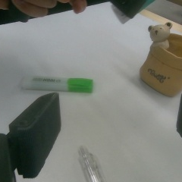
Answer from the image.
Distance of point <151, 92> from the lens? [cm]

27.5

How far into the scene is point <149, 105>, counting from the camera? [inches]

10.1

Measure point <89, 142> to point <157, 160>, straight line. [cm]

8.7

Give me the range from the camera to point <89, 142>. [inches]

8.4

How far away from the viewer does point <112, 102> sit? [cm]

26.2

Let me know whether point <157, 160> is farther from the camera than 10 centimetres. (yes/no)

Yes.

